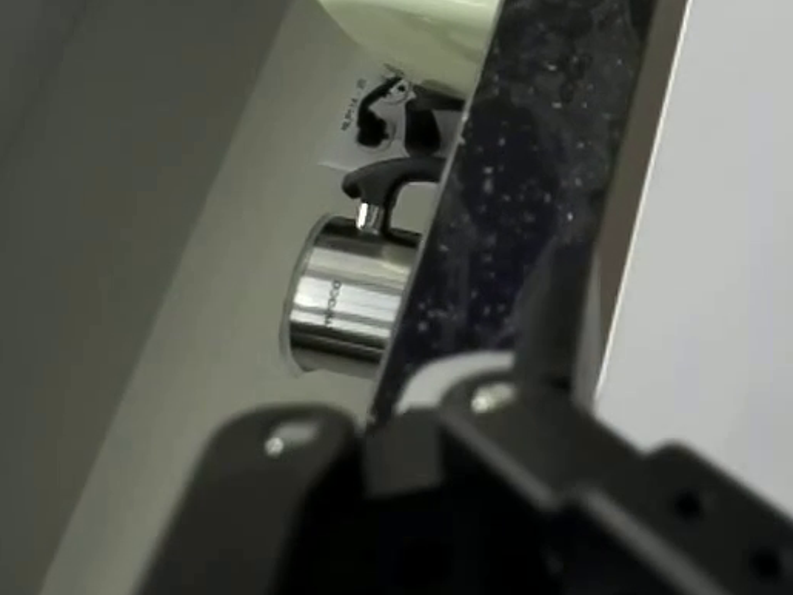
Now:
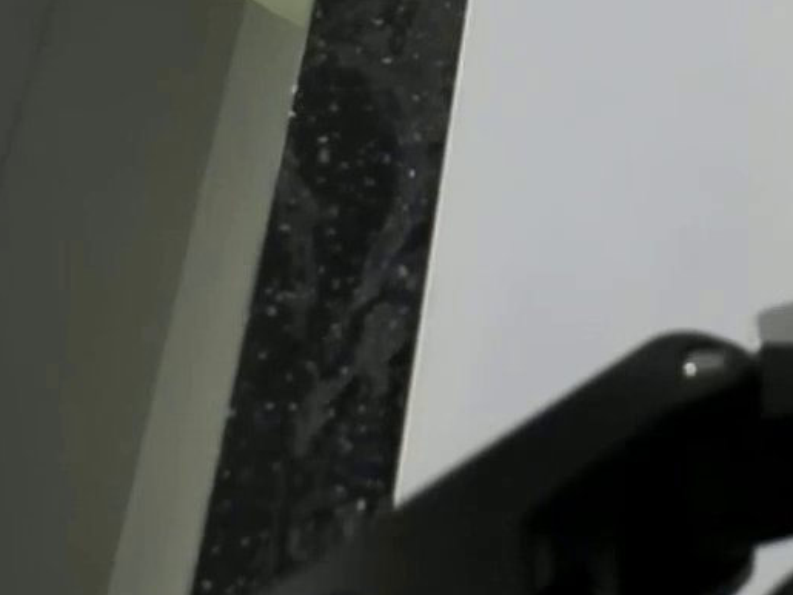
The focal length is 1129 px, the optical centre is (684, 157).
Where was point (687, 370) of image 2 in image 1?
on the gripper
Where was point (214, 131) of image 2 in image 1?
[235, 131]
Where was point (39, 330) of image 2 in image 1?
[24, 301]
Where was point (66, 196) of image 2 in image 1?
[76, 171]
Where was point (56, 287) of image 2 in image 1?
[49, 260]
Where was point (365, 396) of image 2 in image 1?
hidden
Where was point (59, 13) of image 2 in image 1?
out of view
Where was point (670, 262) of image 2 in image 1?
out of view
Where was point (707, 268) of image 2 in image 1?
out of view
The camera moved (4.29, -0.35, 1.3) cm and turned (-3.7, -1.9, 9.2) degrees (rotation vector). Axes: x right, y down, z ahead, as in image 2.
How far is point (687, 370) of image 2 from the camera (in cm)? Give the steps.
Match in image 1: it moves with the camera, so can't triangulate
Depth by eye ≈ 11.7 cm
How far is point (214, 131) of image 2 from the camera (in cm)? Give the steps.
Match in image 1: (235, 131)
Lens distortion: small
Without the rotation = (235, 131) rotated by (3.7, 1.9, -9.2) degrees = (273, 127)
Disparity in x = 273 − 214 = 59 px
Pixels from centre = 273 − 684 = -411 px
Depth = (focal length × move right − pixels from centre × move ahead) / disparity = (1129 × 4.29 − (-411) × 1.3) / 59 = (4843.41 − (-534.3)) / 59 = 5377.71 / 59 = 91.1 cm
